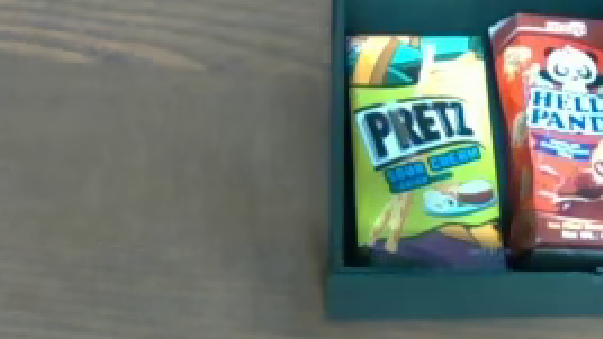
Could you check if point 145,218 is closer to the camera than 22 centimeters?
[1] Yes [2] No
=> [2]
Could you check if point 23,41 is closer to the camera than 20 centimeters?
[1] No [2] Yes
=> [1]
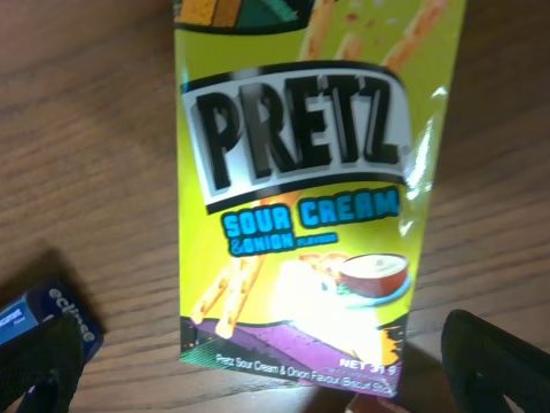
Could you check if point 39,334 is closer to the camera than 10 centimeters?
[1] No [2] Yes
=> [2]
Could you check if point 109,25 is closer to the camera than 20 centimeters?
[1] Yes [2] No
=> [1]
